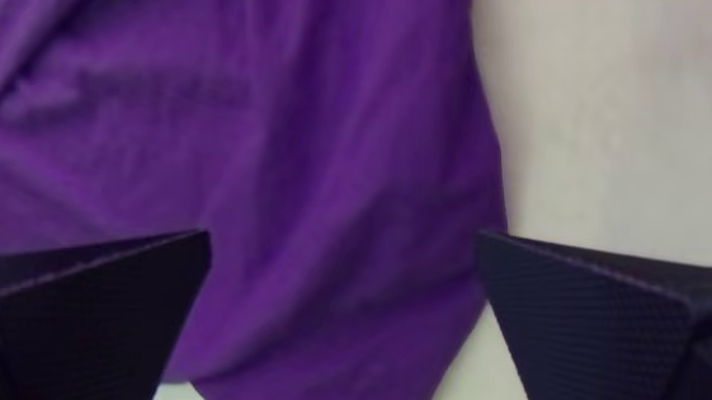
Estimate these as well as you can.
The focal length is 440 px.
Comparing how far pixel (481, 365) and pixel (562, 151) are from the camera, the nearer is pixel (562, 151).
Comparing how far pixel (128, 102) and pixel (454, 287) are from the camera, the nearer is pixel (454, 287).
Pixel (666, 216) is at a depth of 16.4 cm.
The image puts pixel (428, 282) at a depth of 19.0 cm.
Pixel (460, 169) is at a depth of 16.9 cm.
A string stretched from pixel (666, 216) to pixel (128, 102) would measure 30.3 cm.
